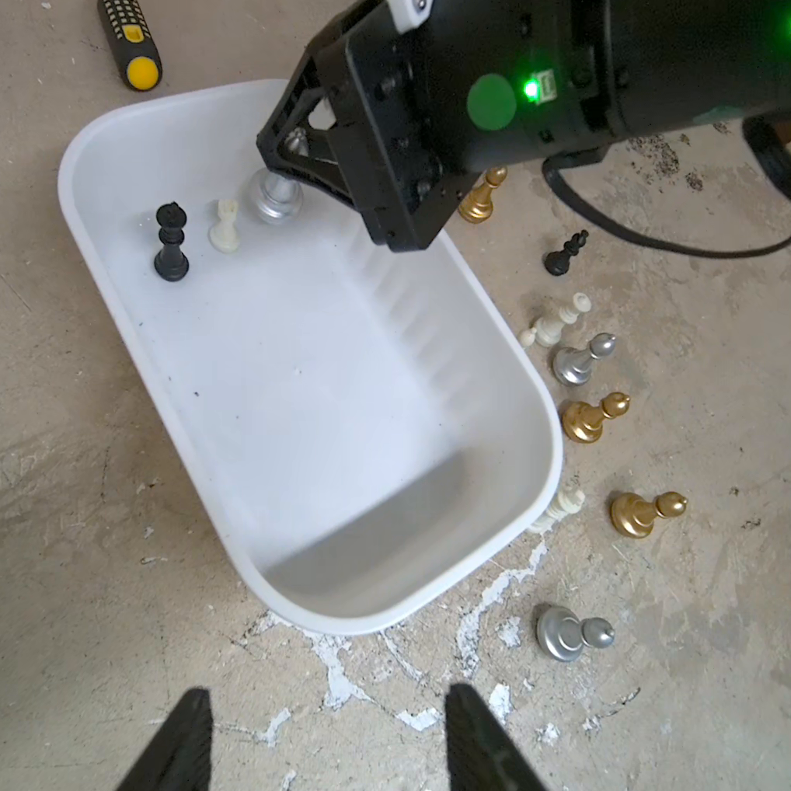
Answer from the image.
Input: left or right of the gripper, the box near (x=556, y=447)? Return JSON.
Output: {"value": "right"}
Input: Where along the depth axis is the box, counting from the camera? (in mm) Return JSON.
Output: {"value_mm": 237}
